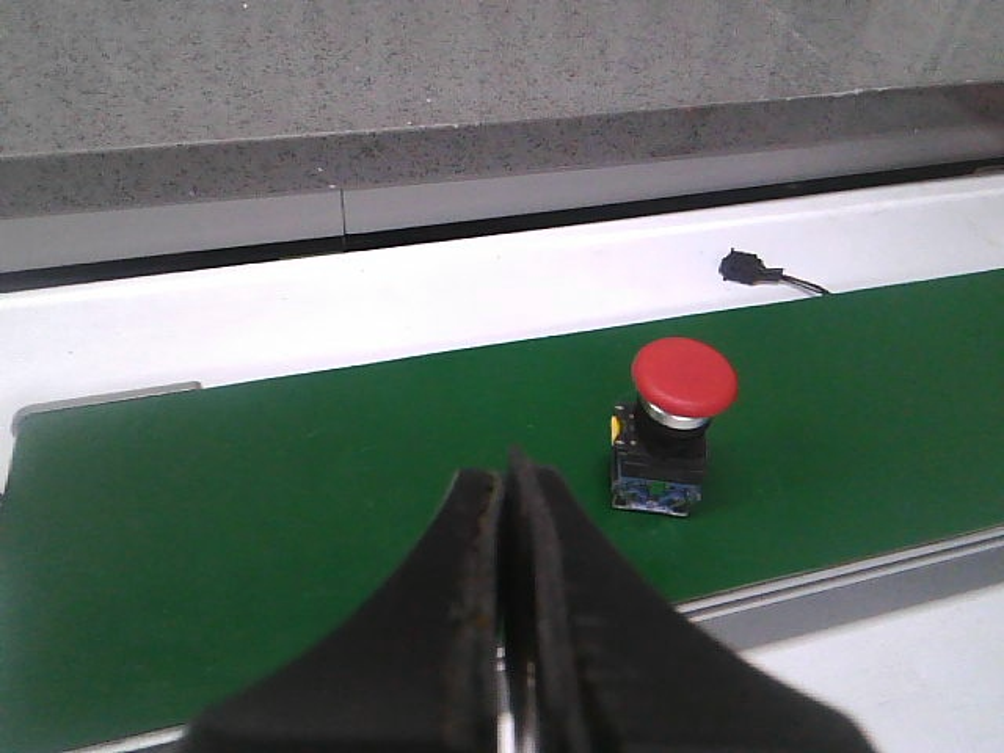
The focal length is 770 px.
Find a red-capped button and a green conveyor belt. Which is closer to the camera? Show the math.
Red-capped button: at (681, 375), depth: about 27.6 cm
Green conveyor belt: at (190, 534), depth: about 30.8 cm
Depths: 27.6 < 30.8
Closer to the camera: red-capped button
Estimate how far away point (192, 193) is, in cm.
47.5
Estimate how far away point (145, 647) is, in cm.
27.6
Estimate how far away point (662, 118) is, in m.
0.52
